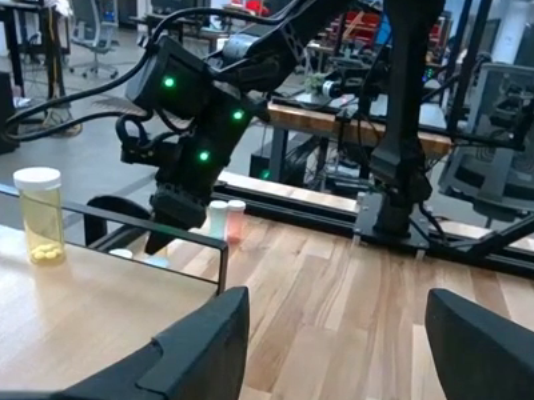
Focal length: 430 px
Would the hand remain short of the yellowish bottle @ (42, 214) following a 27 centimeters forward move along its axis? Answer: no
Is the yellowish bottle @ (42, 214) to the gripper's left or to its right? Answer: The answer is left.
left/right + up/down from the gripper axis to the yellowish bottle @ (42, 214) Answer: Shift 18.4 centimeters to the left and 2.8 centimeters down.
